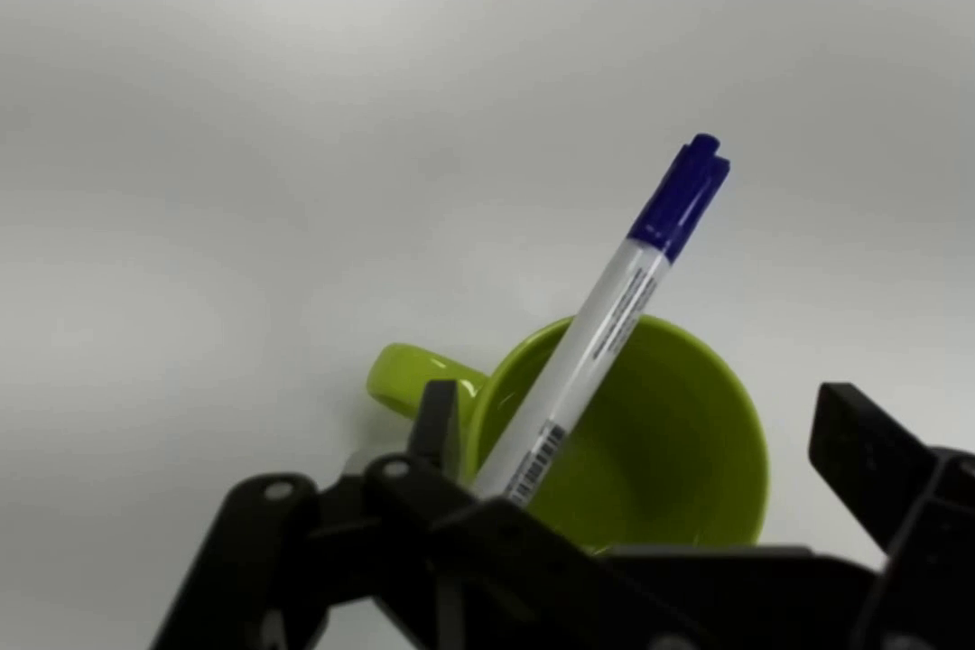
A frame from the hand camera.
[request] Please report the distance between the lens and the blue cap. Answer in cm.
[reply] Around 17.7 centimetres.
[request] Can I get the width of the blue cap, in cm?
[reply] About 1.4 centimetres, judging by the image.
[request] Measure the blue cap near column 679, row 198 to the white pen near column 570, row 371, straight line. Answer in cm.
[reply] Somewhere around 5.6 centimetres.
